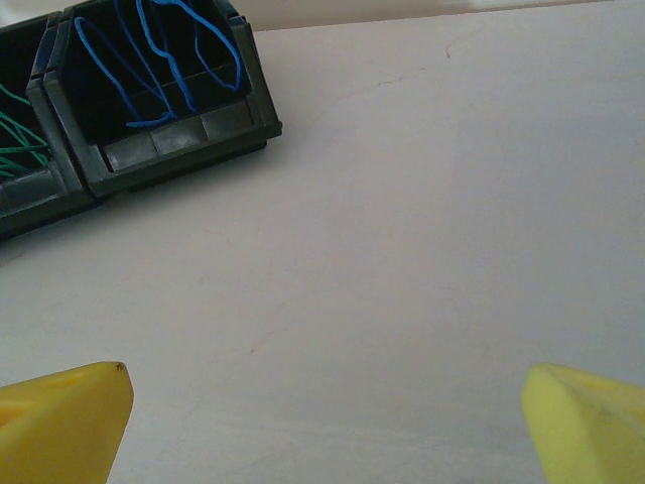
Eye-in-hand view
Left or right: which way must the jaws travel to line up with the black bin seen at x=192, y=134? left
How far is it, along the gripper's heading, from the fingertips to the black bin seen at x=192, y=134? approx. 6.8 inches
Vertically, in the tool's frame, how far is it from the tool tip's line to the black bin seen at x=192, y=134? 0.9 inches up
